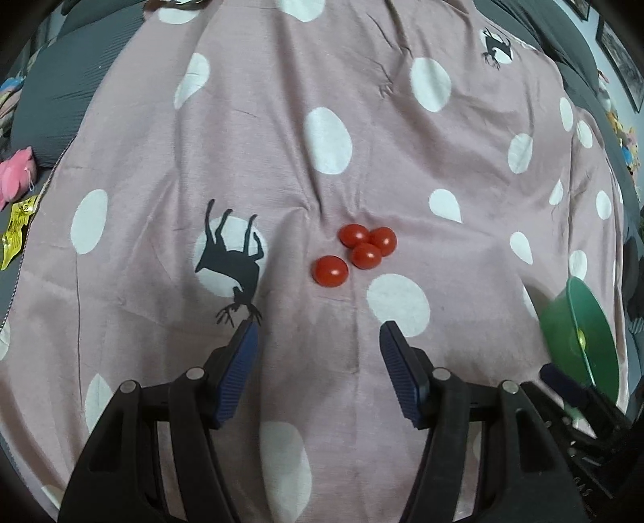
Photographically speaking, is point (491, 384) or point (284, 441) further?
point (491, 384)

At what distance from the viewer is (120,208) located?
6.74 inches

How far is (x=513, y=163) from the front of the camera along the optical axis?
283 mm

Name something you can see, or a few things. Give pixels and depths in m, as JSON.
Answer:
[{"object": "pink spotted bedspread", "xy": [362, 121], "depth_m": 0.252}]

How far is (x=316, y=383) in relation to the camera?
6.32 inches

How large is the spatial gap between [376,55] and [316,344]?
1.020ft

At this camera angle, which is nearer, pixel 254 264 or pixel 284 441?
pixel 284 441

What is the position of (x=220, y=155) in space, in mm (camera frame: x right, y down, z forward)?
(-92, -98, 195)

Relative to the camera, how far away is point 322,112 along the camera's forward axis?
215 millimetres

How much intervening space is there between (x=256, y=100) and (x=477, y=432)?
0.374 m

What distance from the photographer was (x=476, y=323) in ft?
0.729

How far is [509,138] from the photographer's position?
0.257m

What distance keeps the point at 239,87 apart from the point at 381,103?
16.3 centimetres

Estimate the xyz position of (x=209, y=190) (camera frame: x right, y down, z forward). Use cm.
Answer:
(-9.5, -6.2, 18.8)

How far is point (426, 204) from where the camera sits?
0.298m

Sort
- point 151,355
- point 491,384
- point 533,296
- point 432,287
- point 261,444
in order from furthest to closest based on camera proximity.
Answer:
point 533,296, point 432,287, point 491,384, point 151,355, point 261,444

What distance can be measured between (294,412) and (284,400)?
11mm

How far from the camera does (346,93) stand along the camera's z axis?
231mm
